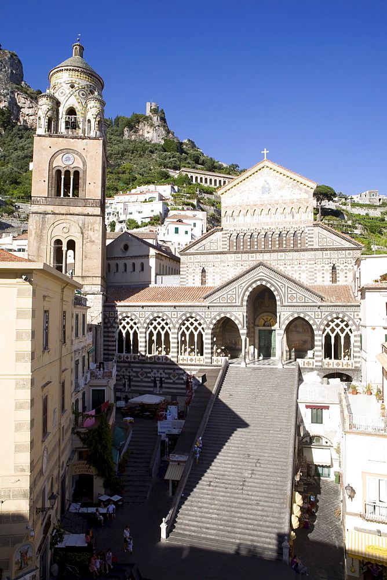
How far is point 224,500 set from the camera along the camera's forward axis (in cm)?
2058

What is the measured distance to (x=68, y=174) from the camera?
36.0m

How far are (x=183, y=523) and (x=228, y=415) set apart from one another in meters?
7.69

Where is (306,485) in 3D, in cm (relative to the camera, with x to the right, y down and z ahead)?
(619, 1070, 2447)

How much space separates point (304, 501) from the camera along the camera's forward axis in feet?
72.1

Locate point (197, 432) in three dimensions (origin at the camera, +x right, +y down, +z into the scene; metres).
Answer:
(0.21, 7.96, 24.83)

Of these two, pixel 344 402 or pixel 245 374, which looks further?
pixel 245 374

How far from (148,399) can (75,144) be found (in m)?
20.7

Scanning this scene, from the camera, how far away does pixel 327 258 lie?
35500 mm

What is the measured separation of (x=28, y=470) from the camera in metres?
13.4

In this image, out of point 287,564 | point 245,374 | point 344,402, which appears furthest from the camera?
point 245,374

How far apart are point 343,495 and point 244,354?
1347cm

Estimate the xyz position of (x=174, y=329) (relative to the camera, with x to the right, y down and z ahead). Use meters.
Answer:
(-1.50, 3.07, 34.53)

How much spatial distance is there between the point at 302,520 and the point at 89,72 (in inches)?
1384

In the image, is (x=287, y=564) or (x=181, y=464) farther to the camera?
(x=181, y=464)

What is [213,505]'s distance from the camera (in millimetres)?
20438

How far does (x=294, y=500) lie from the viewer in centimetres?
2002

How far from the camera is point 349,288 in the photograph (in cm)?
3375

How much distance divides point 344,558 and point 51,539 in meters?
11.5

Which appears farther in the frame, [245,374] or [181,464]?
[245,374]

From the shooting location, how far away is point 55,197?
35.1 m

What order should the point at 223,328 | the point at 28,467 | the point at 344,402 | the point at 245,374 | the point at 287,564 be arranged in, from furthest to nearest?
the point at 223,328 → the point at 245,374 → the point at 344,402 → the point at 287,564 → the point at 28,467

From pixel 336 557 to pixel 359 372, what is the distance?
14.3 meters
